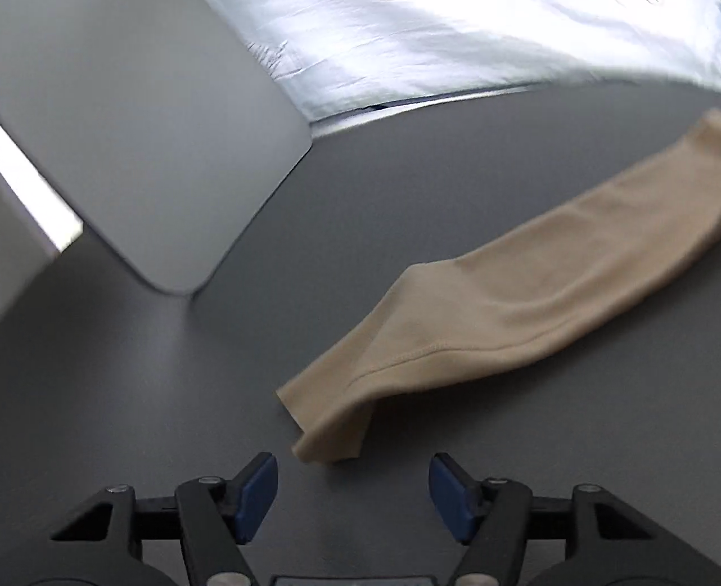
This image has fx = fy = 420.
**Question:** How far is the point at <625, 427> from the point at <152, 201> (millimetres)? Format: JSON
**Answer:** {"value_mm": 429}

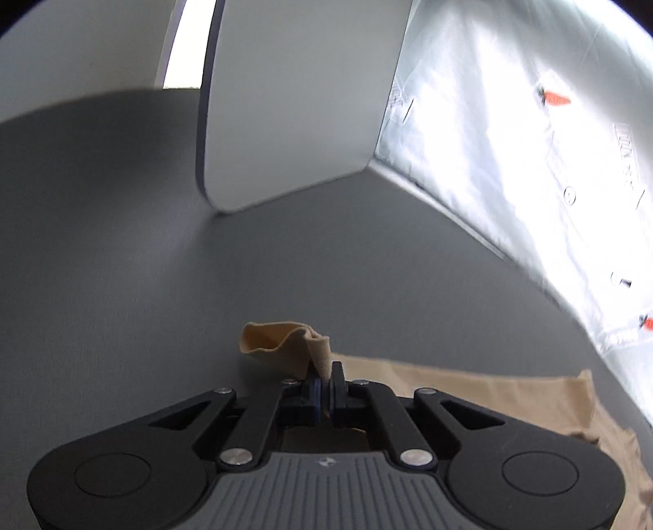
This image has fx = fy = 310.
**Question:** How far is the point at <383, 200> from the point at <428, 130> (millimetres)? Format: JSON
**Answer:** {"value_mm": 191}

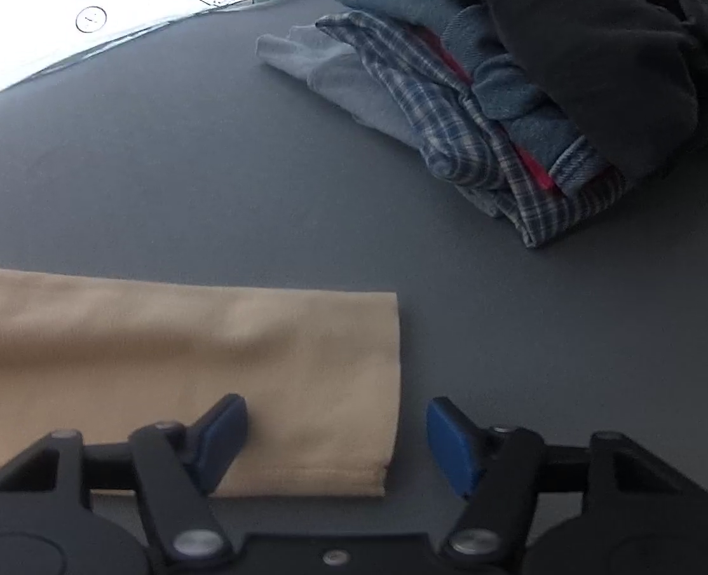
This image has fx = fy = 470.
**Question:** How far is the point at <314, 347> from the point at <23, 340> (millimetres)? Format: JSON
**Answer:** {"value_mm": 119}

